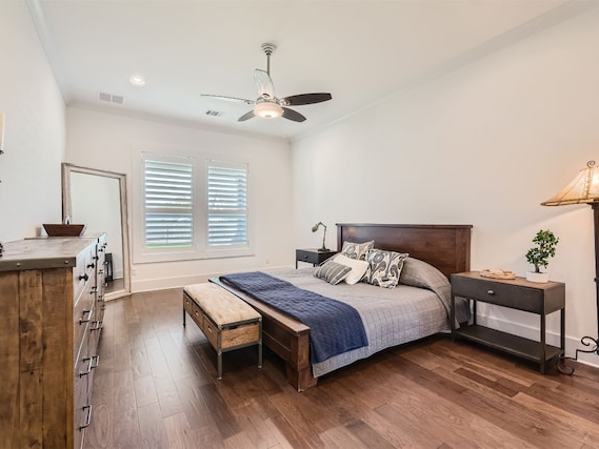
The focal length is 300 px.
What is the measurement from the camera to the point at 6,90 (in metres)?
2.00

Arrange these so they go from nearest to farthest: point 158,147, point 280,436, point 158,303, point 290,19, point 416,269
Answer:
point 280,436 < point 290,19 < point 416,269 < point 158,303 < point 158,147

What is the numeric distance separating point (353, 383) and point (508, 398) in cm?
106

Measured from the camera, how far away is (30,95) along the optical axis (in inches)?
98.6

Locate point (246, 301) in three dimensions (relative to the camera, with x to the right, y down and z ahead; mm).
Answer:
(-525, 759, 2912)

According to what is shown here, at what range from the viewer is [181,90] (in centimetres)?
407

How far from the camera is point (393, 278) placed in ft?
11.0

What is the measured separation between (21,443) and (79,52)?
11.8 feet

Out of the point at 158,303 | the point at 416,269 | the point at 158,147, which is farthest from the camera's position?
the point at 158,147

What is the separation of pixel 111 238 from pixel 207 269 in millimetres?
1742

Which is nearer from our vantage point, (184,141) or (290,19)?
(290,19)

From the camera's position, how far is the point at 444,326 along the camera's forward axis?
3.09m

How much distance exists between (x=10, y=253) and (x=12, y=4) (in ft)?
6.81

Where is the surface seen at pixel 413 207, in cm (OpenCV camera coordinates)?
(153, -23, 406)

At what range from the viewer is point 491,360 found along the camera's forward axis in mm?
2676

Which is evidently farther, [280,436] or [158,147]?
[158,147]

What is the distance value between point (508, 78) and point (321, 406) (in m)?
3.54

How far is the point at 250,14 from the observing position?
2.59 metres

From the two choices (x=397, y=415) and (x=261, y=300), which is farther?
(x=261, y=300)

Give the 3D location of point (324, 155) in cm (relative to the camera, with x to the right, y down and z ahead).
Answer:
(47, -132, 564)

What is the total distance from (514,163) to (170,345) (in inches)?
154

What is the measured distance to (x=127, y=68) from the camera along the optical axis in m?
3.47

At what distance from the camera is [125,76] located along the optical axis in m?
3.65
